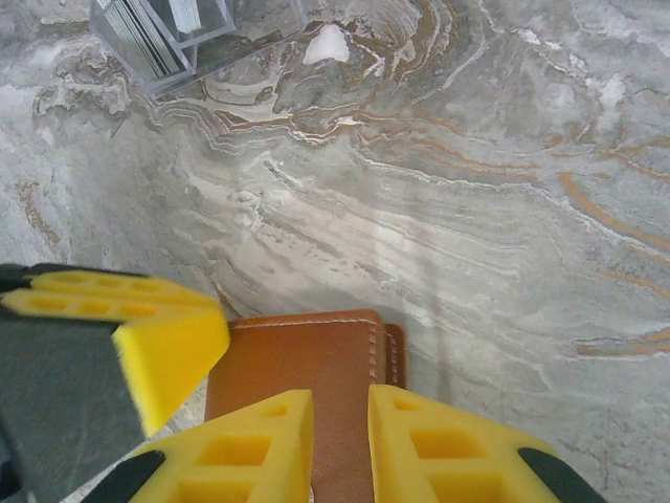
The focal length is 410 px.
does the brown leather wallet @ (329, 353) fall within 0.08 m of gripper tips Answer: Yes.
